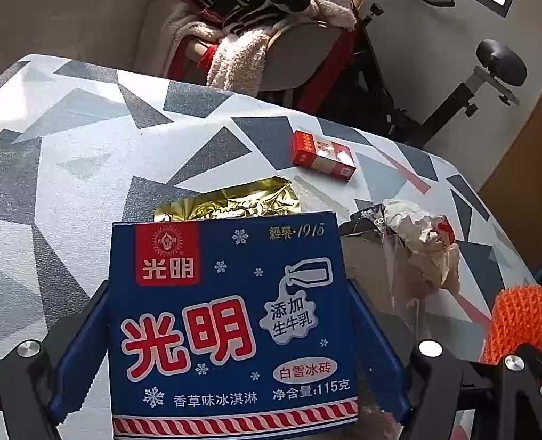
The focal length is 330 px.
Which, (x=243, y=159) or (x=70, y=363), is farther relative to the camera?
(x=243, y=159)

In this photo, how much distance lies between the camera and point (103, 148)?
1.065ft

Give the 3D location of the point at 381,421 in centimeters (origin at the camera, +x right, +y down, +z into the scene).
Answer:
(9.5, 16.4, 22.0)

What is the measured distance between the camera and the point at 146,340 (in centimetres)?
9.6

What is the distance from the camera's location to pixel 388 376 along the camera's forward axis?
3.10 inches

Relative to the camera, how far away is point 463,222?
50.6 centimetres

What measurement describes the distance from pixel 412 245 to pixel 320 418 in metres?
0.215

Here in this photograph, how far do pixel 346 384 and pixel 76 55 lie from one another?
122.5 centimetres

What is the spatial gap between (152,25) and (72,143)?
836 mm

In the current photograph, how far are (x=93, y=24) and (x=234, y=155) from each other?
0.911 metres

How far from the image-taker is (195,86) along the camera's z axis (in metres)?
0.505

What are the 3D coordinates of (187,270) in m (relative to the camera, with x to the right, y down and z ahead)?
(-0.028, 0.017, 0.106)

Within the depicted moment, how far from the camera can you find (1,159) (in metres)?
0.253

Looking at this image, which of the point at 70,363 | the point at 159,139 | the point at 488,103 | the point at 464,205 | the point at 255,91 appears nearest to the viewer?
the point at 70,363

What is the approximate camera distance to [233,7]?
31.36 inches

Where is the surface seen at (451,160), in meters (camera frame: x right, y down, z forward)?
(0.779, -0.236, 1.234)

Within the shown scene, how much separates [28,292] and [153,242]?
169 mm

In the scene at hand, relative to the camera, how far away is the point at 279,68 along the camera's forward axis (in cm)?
84.7

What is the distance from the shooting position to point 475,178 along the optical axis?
116.3 centimetres

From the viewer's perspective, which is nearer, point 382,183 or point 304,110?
point 382,183

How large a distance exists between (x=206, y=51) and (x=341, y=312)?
35.28 inches

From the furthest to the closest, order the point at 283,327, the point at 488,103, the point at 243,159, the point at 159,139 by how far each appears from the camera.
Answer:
1. the point at 488,103
2. the point at 243,159
3. the point at 159,139
4. the point at 283,327

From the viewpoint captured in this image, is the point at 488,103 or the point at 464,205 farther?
the point at 488,103
